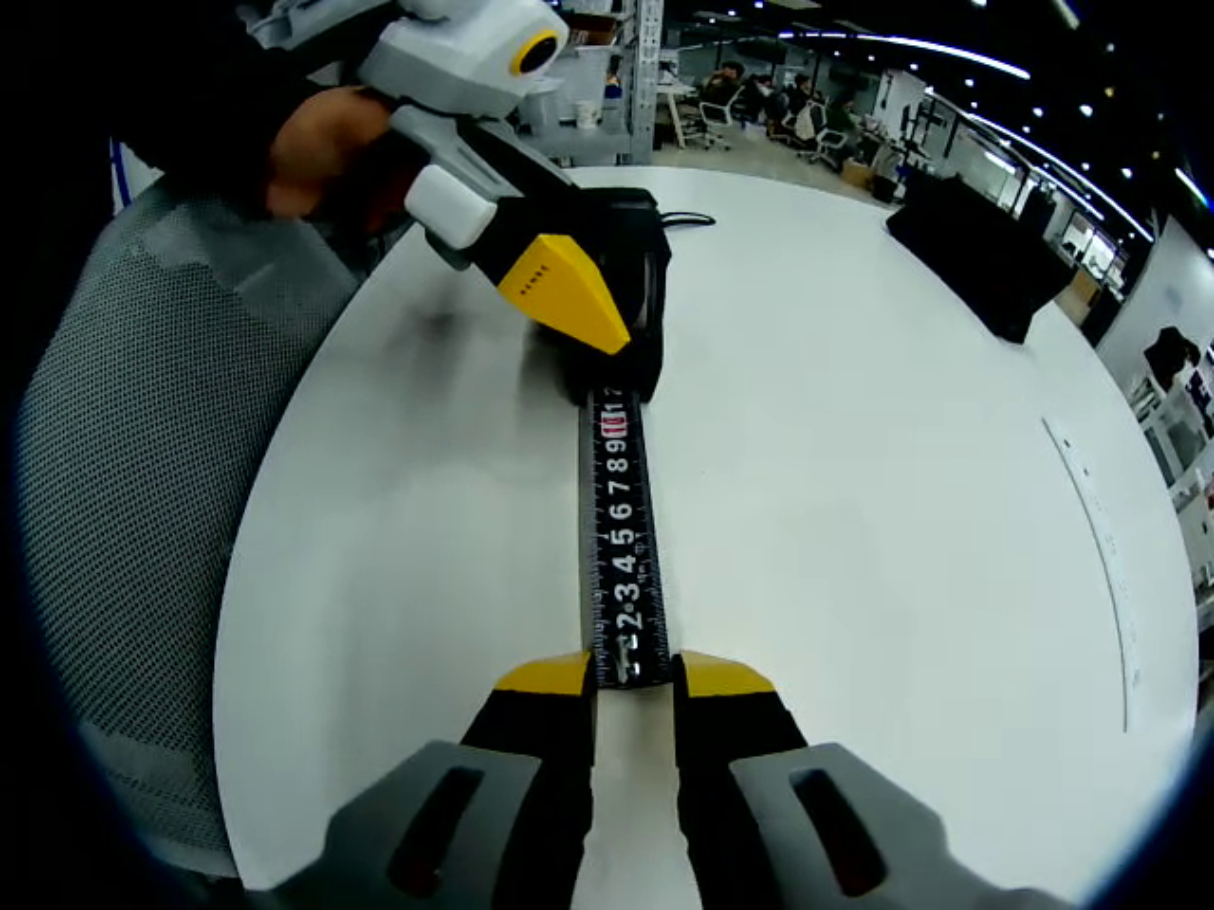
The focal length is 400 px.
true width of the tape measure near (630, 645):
2.4 centimeters
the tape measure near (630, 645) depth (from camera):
11.6 centimeters
